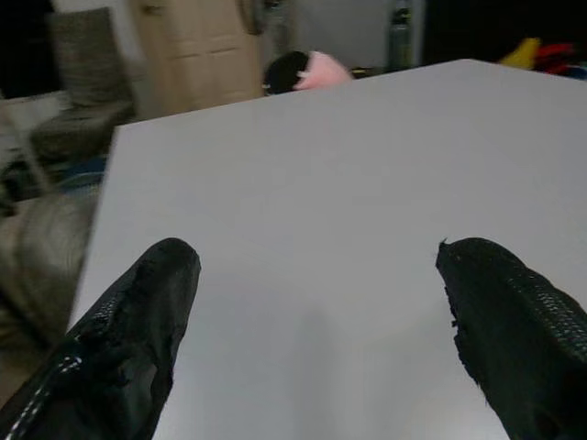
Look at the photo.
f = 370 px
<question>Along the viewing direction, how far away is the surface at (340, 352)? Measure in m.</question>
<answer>0.186 m</answer>
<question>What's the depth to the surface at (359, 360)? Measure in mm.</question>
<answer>180 mm</answer>
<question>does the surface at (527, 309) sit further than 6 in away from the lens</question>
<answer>no</answer>
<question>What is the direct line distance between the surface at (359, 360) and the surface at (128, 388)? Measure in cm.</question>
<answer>13.8 cm</answer>
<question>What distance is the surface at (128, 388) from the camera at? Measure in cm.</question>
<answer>6.3 cm</answer>
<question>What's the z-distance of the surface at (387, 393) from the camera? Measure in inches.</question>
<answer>6.4 in</answer>
